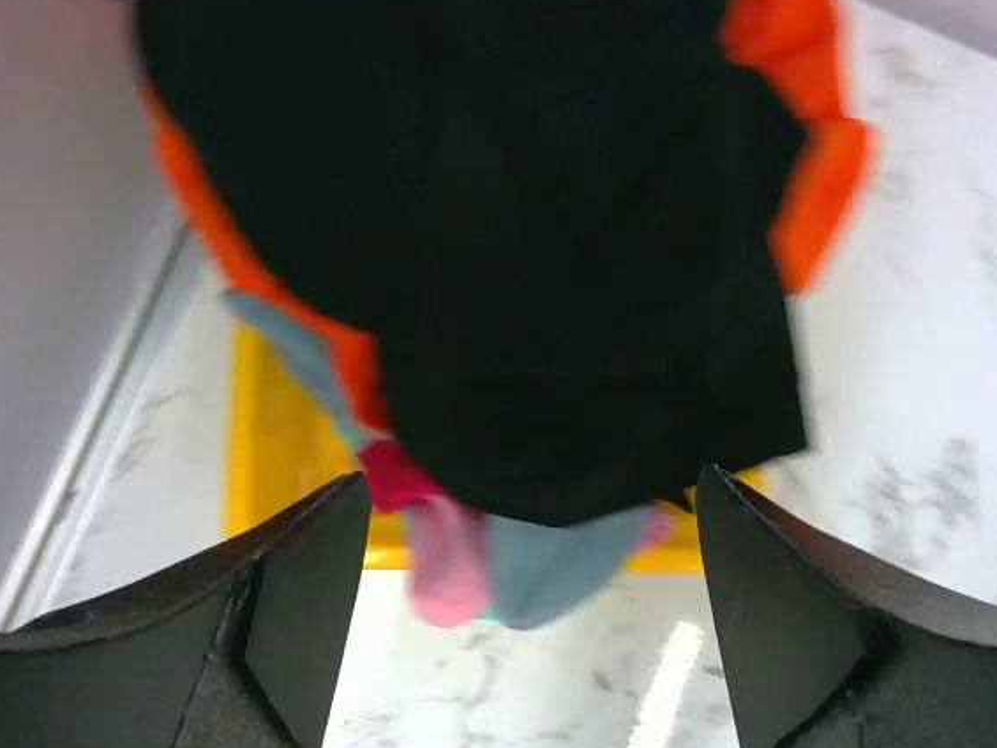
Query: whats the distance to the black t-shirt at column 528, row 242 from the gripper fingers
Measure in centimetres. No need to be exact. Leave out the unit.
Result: 9
